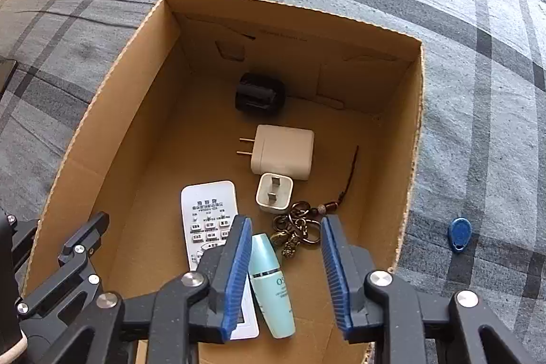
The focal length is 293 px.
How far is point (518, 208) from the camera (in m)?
0.246
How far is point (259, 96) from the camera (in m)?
0.257
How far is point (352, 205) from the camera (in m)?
0.251
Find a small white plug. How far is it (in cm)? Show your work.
Pixel: (275, 195)
Opposite edges: (270, 212), (278, 174)
Size in the image = √((278 − 270)² + (212 − 174)²) = 39 px
Real size ≈ 3.0 cm
Distance from the camera = focal length × real size / size in the image = 293 × 3.0 / 39 = 22.5 cm
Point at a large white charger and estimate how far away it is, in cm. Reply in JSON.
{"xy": [283, 151], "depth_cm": 24.1}
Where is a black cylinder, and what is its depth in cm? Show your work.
Pixel: (260, 95)
Opposite edges: (236, 91), (285, 98)
Size in the image = √((285 − 236)² + (98 − 91)²) = 49 px
Real size ≈ 4.5 cm
Distance from the camera = focal length × real size / size in the image = 293 × 4.5 / 49 = 26.9 cm
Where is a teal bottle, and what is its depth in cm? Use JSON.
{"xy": [273, 289], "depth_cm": 20.3}
